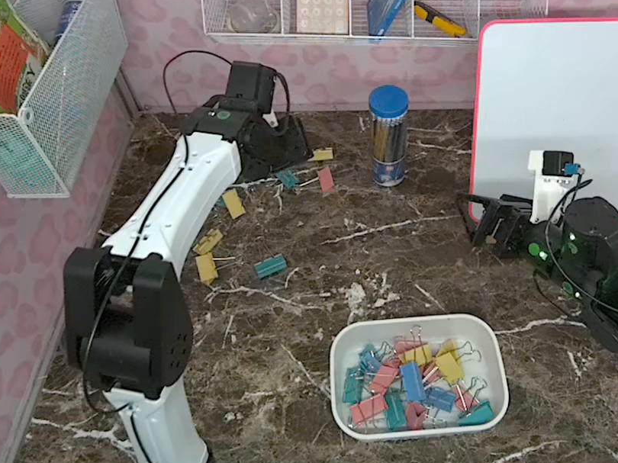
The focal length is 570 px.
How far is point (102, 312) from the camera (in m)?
0.53
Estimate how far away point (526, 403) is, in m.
0.84
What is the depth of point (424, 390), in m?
0.82
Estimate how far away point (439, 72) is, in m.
1.21
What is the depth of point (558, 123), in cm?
90.8
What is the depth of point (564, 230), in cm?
61.5
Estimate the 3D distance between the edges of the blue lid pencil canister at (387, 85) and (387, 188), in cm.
21.8
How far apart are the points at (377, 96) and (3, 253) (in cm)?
62.6
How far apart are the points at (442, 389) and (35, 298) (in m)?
0.67
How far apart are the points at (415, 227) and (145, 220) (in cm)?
59.3
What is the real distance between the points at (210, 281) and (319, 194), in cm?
25.2
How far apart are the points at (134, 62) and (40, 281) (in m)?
0.47
